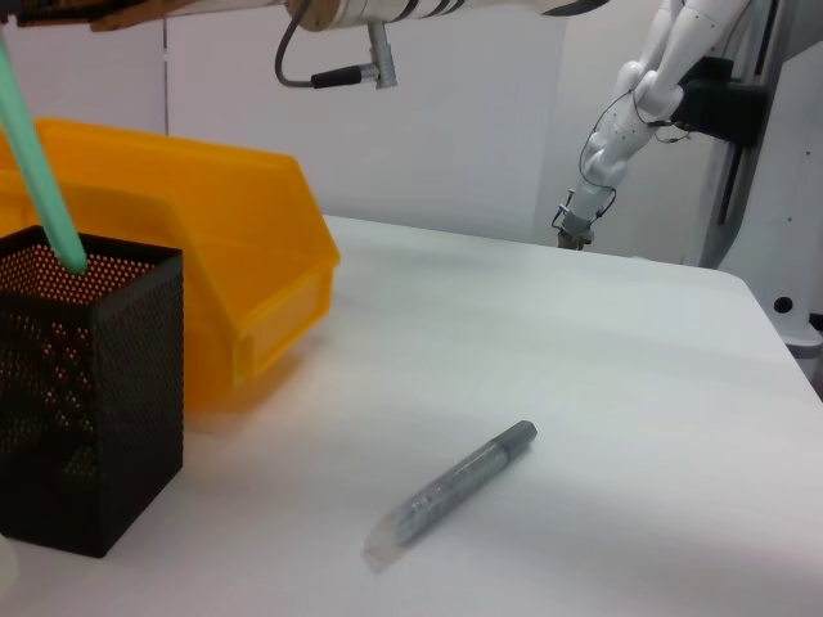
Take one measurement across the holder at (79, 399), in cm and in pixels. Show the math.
Real span ≈ 13.5 cm
Edges: (91, 235), (91, 557)
Apparent span = 557 - 235 = 322 px
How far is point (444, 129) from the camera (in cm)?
80.6
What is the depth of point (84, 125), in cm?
51.8
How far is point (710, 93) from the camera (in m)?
1.83
